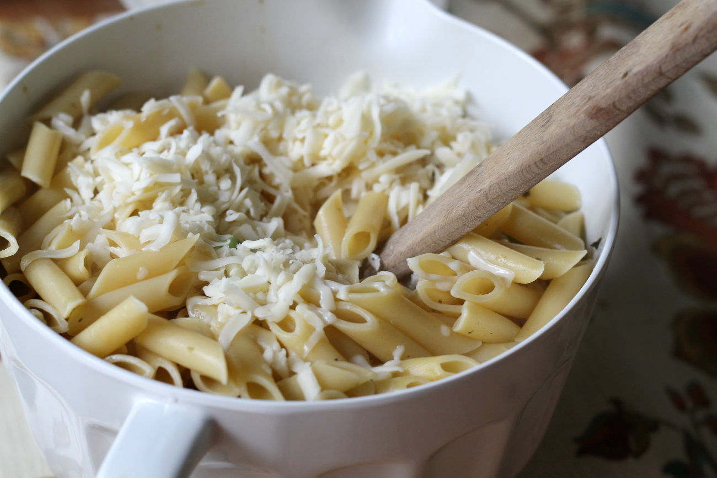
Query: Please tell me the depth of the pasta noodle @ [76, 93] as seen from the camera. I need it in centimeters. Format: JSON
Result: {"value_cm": 39.6}
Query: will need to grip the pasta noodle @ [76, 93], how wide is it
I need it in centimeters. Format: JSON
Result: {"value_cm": 1.2}
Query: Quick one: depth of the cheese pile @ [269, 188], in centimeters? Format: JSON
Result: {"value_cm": 38.5}
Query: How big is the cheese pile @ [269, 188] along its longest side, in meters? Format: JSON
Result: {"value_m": 0.172}
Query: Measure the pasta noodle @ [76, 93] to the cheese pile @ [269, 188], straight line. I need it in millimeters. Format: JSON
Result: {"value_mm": 93}
